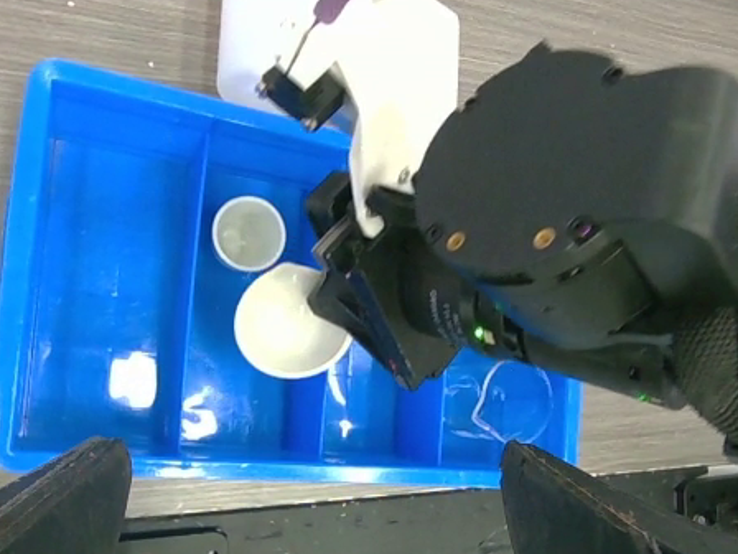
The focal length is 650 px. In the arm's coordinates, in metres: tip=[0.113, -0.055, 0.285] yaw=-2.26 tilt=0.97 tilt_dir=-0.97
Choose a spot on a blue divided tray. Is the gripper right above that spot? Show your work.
Blue divided tray: pixel (116, 305)
Going straight down, the gripper lands at: (154, 419)
Offset right in the image ~ -0.024 m
Offset up in the image ~ 0.070 m
Image right, in the arm's axes = (cos(yaw), sin(yaw)) = (cos(-2.26), sin(-2.26)) = (-0.636, -0.772)
Image up, in the arm's axes = (-sin(yaw), cos(yaw)) = (0.772, -0.636)
Move = offset right * image right + offset up * image up = -0.024 * (-0.636, -0.772) + 0.070 * (0.772, -0.636) = (0.069, -0.026) m
Target = tip + move = (0.113, -0.055) + (0.069, -0.026) = (0.182, -0.081) m
Distance to move = sqrt(0.069**2 + (-0.026)**2) = 0.074 m
Lined up (within 0.02 m)? 0.074 >= 0.02, so no
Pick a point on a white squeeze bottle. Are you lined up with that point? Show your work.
White squeeze bottle: pixel (257, 4)
Going straight down, the gripper lands at: (154, 419)
Offset right in the image ~ 0.050 m
Offset up in the image ~ 0.247 m
Image right, in the arm's axes = (cos(yaw), sin(yaw)) = (cos(-2.26), sin(-2.26)) = (-0.636, -0.772)
Image up, in the arm's axes = (-sin(yaw), cos(yaw)) = (0.772, -0.636)
Move = offset right * image right + offset up * image up = 0.050 * (-0.636, -0.772) + 0.247 * (0.772, -0.636) = (0.159, -0.196) m
Target = tip + move = (0.113, -0.055) + (0.159, -0.196) = (0.272, -0.251) m
Distance to move = sqrt(0.159**2 + (-0.196)**2) = 0.252 m
Lined up (within 0.02 m)? 0.252 >= 0.02, so no
